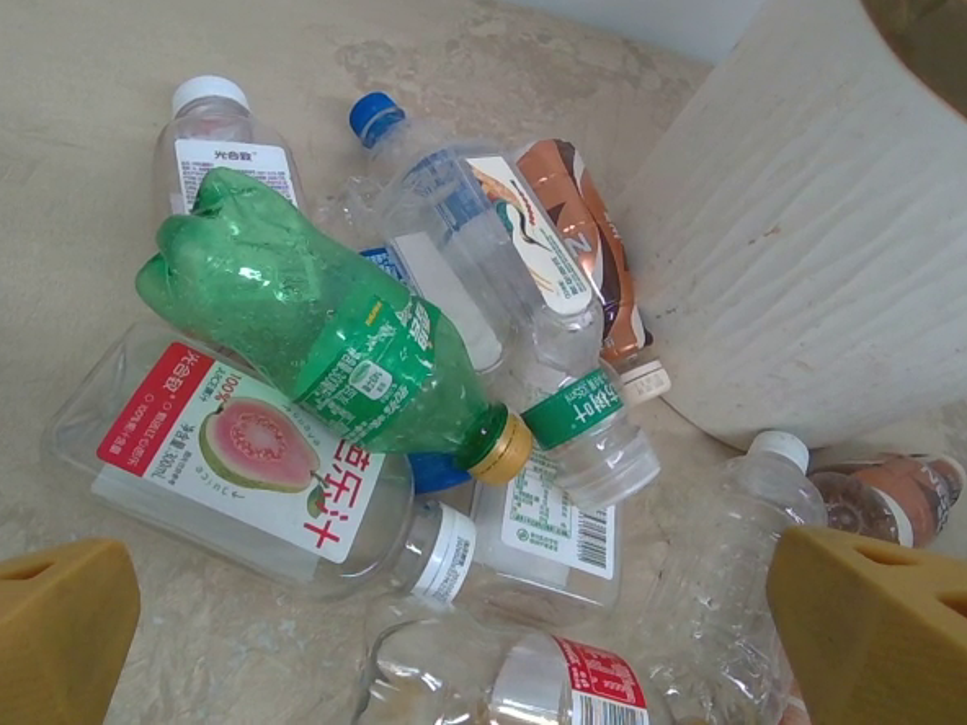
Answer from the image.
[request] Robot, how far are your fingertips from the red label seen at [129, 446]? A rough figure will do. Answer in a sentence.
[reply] It measures 16cm.
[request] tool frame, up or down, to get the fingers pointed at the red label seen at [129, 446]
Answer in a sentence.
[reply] The gripper should go down.
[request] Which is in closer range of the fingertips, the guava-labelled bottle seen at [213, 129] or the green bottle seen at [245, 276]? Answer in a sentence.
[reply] My pick is the green bottle.
